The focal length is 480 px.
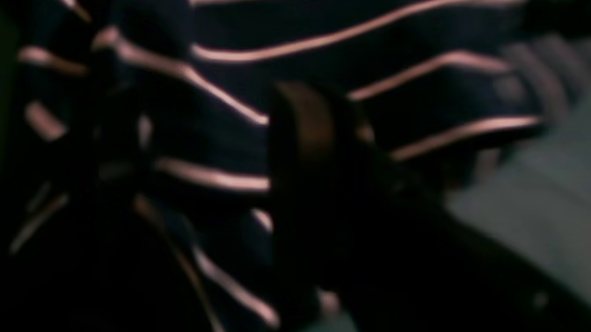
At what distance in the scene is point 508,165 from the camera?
252 mm

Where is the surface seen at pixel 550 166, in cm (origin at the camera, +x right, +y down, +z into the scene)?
(12.6, 0.0, 26.4)

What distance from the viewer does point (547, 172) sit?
10.32 inches

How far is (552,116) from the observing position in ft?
0.890

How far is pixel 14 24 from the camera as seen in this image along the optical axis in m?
0.152

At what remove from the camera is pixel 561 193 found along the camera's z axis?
0.263 m

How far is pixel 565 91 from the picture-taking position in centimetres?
27.8

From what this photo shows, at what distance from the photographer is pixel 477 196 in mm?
240

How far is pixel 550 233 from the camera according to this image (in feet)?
0.838

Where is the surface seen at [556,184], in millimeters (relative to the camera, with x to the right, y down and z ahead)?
(128, 9, 263)

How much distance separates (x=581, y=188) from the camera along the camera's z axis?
0.270 meters

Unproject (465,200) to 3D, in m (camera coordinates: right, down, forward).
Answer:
(0.077, 0.016, 0.237)
